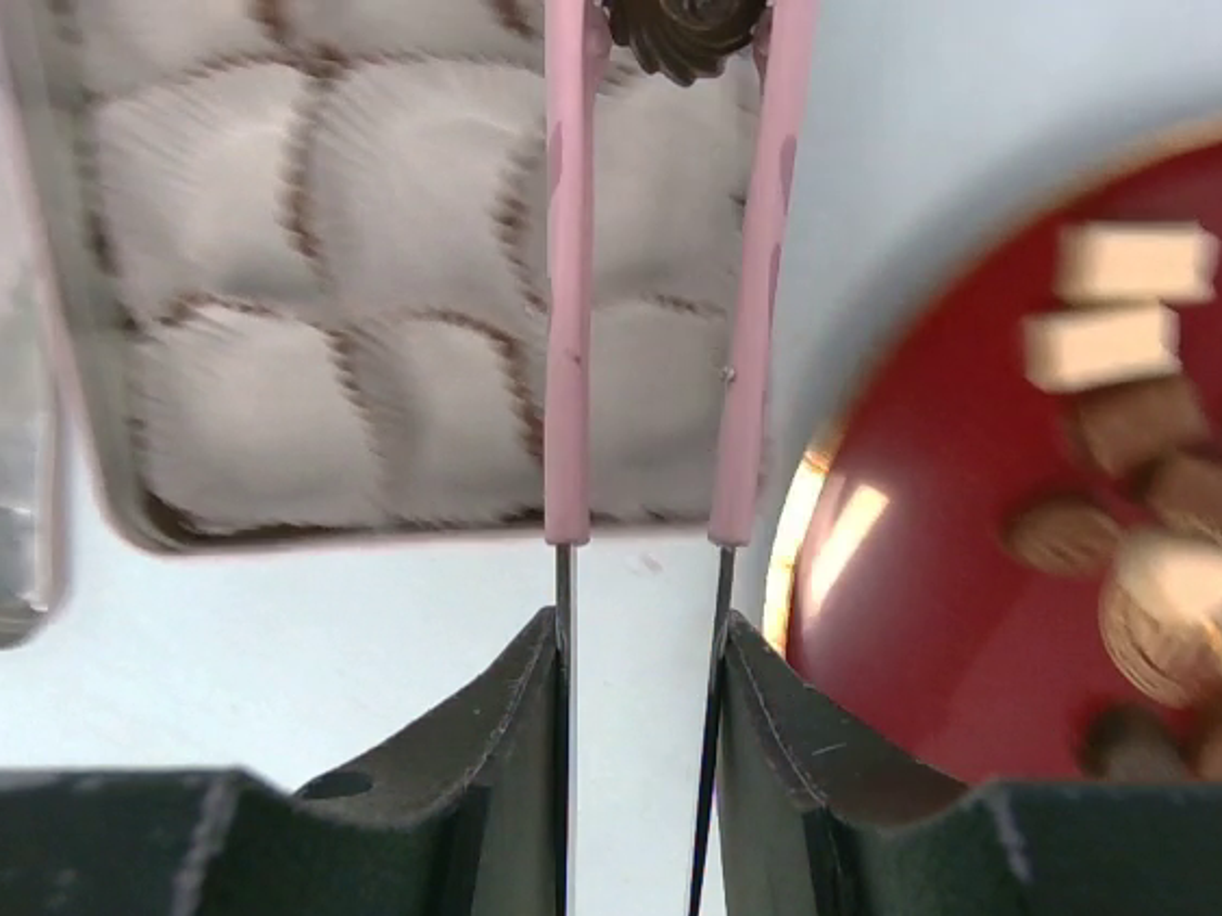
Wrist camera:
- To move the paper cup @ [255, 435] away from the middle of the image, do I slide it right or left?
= left
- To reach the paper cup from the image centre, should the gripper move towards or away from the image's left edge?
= towards
